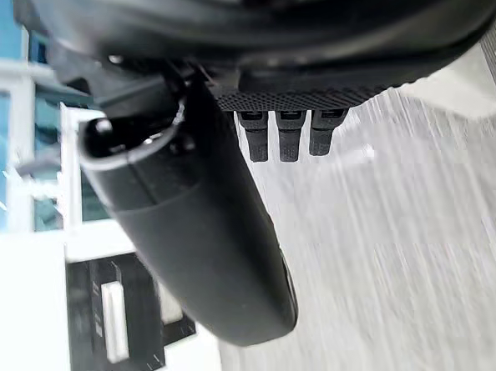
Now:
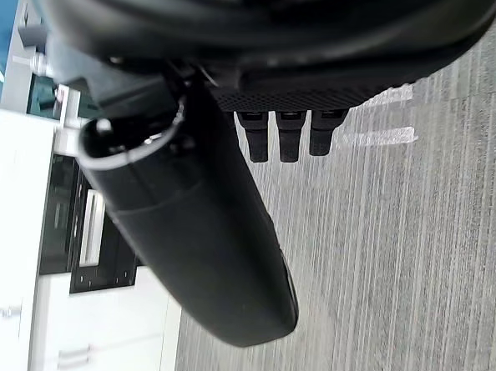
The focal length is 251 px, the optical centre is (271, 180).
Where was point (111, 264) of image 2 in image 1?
[140, 351]
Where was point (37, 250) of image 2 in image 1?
[67, 361]
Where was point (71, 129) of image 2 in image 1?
[76, 233]
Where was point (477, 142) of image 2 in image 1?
[426, 138]
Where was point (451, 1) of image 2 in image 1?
on the gripper
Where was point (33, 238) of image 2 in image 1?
[62, 350]
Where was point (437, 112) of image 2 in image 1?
[385, 123]
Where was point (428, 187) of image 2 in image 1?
[403, 188]
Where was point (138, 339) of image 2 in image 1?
out of view
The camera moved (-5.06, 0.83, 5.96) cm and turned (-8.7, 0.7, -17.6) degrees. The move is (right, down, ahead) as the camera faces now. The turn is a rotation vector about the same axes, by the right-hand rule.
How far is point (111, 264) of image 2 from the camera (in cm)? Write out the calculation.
Match in image 1: (140, 351)
Lens distortion: small
With the camera's turn undone = (140, 351) rotated by (8.7, -0.7, 17.6) degrees = (109, 258)
Parallax in y = 258 - 264 = -6 px, too small to triangulate
Depth by eye ≈ 105.6 cm
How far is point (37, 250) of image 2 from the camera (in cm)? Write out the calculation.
Match in image 1: (67, 361)
Lens distortion: small
With the camera's turn undone = (67, 361) rotated by (8.7, -0.7, 17.6) degrees = (40, 247)
Parallax in x = 40 - 37 = 3 px, too small to triangulate
Depth by eye ≈ 111.8 cm
